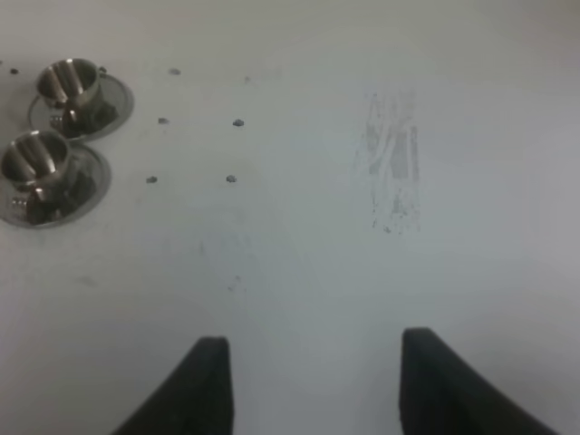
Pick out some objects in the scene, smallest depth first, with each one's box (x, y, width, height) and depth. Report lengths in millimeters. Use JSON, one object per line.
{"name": "stainless steel cup", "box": [0, 131, 75, 74], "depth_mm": 459}
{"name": "metal saucer", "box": [0, 144, 111, 84], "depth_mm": 464}
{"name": "stainless steel cup", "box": [36, 59, 65, 51], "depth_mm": 513}
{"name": "metal saucer", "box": [28, 72, 106, 69], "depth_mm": 527}

